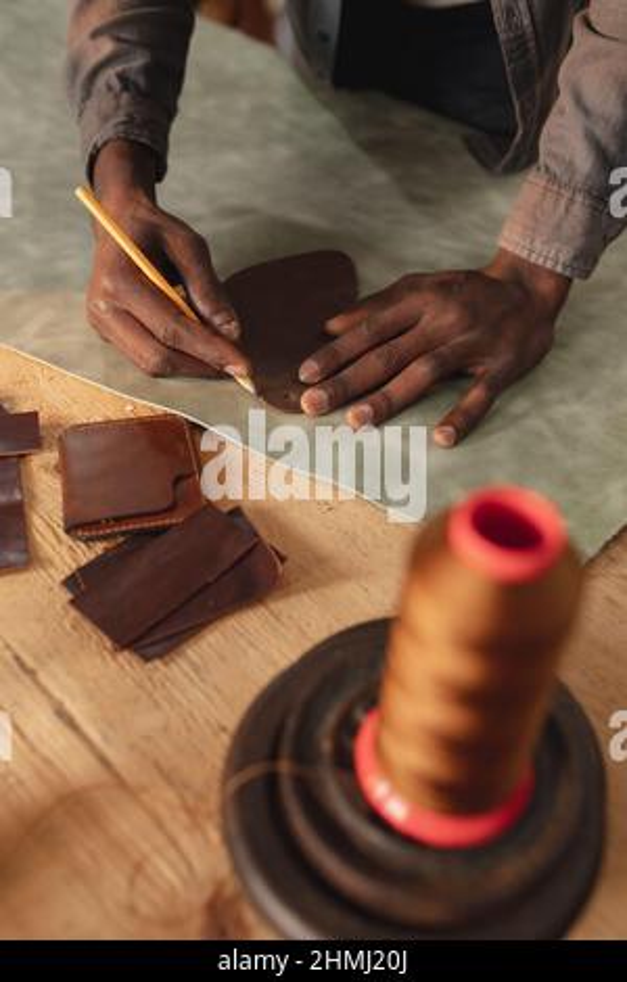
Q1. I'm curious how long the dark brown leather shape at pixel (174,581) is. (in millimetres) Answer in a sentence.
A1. It measures roughly 111mm.

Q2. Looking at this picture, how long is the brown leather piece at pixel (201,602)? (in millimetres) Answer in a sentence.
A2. It's 116mm long.

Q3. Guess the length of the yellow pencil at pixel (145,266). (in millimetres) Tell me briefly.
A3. About 177mm.

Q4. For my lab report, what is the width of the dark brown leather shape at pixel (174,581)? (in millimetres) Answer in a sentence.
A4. It's about 58mm across.

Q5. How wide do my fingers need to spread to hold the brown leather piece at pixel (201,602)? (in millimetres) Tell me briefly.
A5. About 59mm.

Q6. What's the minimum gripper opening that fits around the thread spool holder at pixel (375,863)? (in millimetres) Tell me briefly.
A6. About 178mm across.

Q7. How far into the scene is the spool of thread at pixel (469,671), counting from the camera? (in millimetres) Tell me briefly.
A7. Approximately 657mm.

